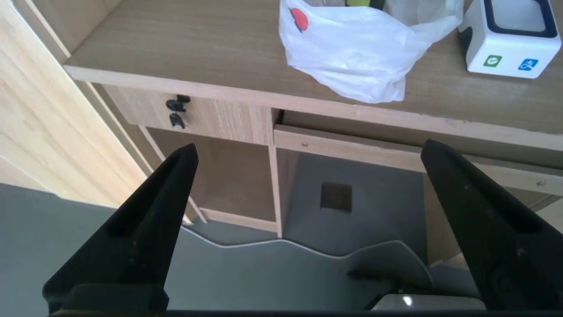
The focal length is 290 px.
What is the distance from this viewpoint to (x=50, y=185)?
1.022 meters

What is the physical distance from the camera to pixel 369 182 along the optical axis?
3.780ft

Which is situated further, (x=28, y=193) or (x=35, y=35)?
(x=28, y=193)

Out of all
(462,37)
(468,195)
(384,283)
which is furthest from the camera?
(384,283)

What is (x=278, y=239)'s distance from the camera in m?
1.025

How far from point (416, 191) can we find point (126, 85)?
1047 millimetres

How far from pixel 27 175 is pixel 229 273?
0.761 meters

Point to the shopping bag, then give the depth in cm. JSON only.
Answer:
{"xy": [353, 48], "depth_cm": 33.0}

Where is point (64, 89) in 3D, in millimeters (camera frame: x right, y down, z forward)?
(-376, -134, 510)

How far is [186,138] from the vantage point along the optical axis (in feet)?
2.551

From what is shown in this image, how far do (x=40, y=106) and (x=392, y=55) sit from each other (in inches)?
25.56

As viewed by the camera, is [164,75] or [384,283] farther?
[384,283]

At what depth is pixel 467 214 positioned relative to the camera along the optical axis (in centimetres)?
9.5

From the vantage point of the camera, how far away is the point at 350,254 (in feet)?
3.233

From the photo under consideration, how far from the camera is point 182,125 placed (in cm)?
50.0

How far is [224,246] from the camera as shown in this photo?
40.07 inches

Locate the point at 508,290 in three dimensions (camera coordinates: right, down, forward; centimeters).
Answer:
(6.3, 3.4, 7.9)

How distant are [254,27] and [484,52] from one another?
348mm
